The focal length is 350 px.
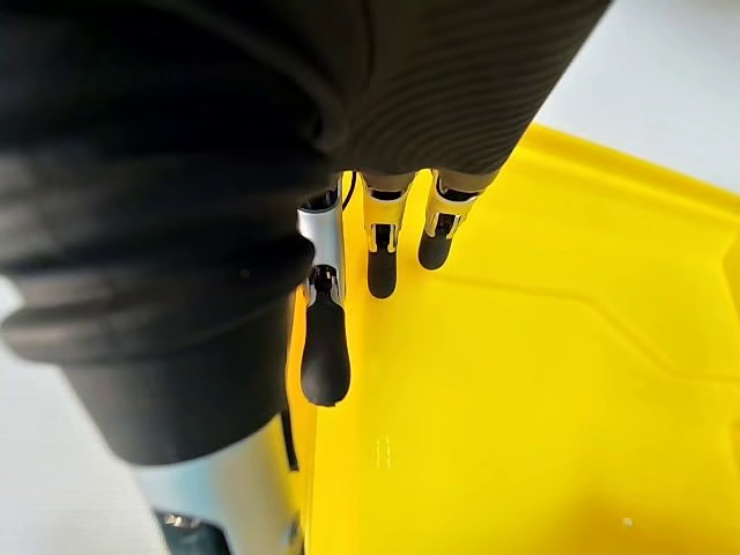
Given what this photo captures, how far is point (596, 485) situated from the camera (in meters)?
0.217

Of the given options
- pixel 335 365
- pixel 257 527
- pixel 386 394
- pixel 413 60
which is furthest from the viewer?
pixel 386 394

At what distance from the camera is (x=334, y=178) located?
6.9 cm

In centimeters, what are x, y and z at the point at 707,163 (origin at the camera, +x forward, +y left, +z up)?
(29.4, -30.1, 11.3)

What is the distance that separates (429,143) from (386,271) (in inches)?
4.25

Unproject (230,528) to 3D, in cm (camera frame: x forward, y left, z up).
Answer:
(7.2, 2.6, -4.8)

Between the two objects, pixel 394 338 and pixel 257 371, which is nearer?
pixel 257 371

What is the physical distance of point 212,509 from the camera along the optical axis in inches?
2.65

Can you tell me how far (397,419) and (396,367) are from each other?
29 millimetres

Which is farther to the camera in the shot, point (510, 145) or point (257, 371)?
point (510, 145)

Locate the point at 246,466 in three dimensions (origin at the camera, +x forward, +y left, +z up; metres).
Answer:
(0.068, 0.022, -0.034)

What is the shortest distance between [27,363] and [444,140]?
0.644ft

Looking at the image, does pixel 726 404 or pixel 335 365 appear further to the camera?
pixel 726 404

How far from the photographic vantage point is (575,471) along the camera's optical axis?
0.216 m

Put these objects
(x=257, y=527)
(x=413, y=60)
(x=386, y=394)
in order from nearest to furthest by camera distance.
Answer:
1. (x=413, y=60)
2. (x=257, y=527)
3. (x=386, y=394)

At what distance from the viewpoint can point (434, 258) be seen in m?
0.176

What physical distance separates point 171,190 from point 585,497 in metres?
0.273

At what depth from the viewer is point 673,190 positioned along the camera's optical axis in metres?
0.279

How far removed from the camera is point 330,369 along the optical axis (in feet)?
0.370

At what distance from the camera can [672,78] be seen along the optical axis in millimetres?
325

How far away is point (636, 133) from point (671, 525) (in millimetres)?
289

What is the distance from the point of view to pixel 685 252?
26.9 cm
